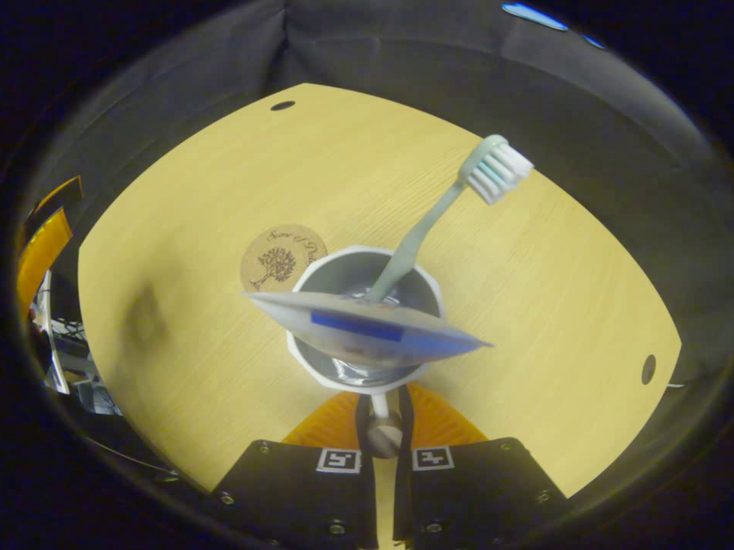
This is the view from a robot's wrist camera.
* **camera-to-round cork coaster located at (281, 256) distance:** 10.1 inches
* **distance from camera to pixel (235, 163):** 13.0 inches
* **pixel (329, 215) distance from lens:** 10.8 inches
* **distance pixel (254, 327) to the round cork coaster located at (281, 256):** 3.6 inches
